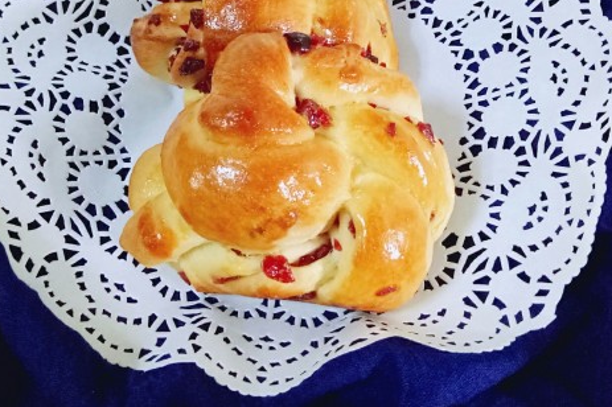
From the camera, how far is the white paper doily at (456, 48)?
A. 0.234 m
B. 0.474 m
B
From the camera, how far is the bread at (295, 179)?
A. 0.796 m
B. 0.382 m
B
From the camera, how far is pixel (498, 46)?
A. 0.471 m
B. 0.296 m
A
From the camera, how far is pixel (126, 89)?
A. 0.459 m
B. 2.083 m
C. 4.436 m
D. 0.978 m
A
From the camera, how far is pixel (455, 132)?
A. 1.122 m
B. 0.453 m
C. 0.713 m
B
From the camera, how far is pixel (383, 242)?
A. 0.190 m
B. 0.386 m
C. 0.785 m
B
